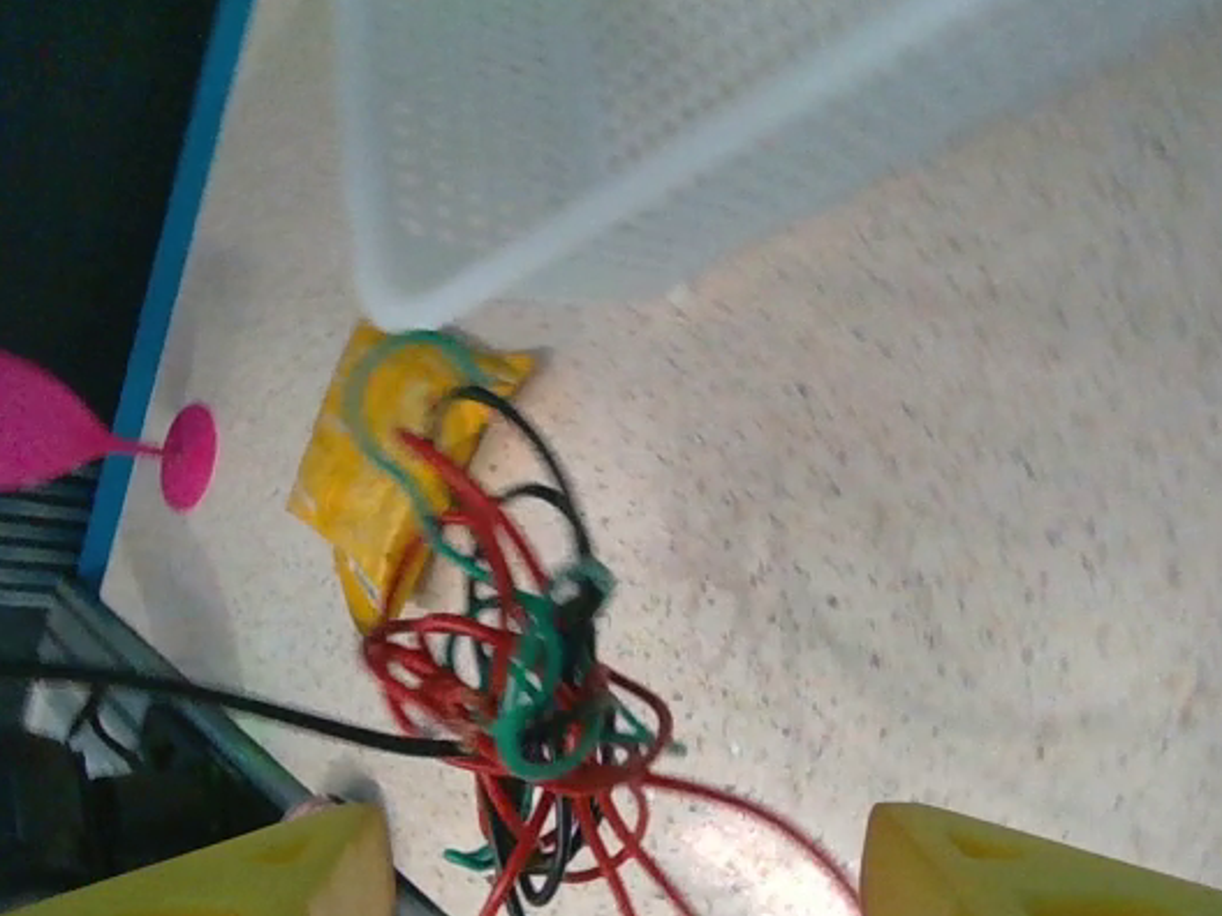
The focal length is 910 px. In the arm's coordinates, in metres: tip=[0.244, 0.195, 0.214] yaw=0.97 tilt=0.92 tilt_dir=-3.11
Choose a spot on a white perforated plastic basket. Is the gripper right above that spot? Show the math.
White perforated plastic basket: at (575, 123)
Spot straight below the gripper: (1080, 771)
Error right in the picture: about -0.162 m
Error up in the picture: about 0.267 m
Picture right, in the arm's axes = (cos(yaw), sin(yaw)) = (cos(0.97), sin(0.97)) = (0.565, 0.825)
Picture up, in the arm's axes = (-sin(yaw), cos(yaw)) = (-0.825, 0.565)
Move = error right * picture right + error up * picture up = -0.162 * (0.565, 0.825) + 0.267 * (-0.825, 0.565) = (-0.312, 0.017) m
Goal = tip + move = (0.244, 0.195) + (-0.312, 0.017) = (-0.068, 0.212) m
Length of the move = sqrt((-0.312)^2 + 0.017^2) = 0.312 m
Lined up (within 0.02 m)? 0.312 >= 0.02, so no
